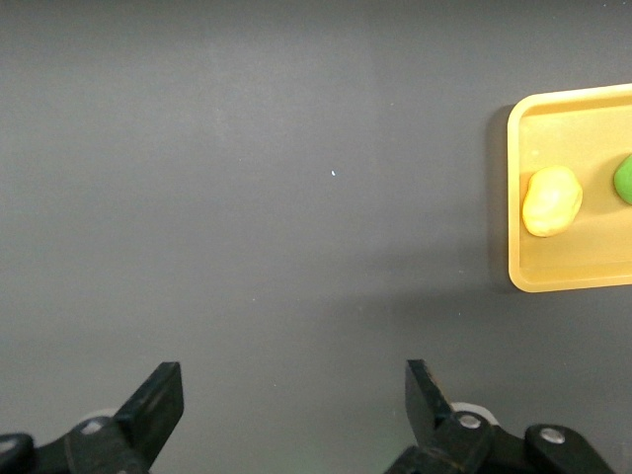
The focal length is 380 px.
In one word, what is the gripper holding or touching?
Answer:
Nothing
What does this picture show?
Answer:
A yellow tray with a lumpy yellow object and a partly visible green object sits on a grey surface, with two black gripper fingers at the bottom edge.
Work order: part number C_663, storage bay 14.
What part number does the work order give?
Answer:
C_663
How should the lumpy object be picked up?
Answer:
Gently, from both sides
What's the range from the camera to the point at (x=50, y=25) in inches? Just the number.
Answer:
20.0
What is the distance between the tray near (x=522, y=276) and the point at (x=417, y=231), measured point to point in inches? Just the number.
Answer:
6.2
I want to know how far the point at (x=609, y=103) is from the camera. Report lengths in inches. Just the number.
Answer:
19.4
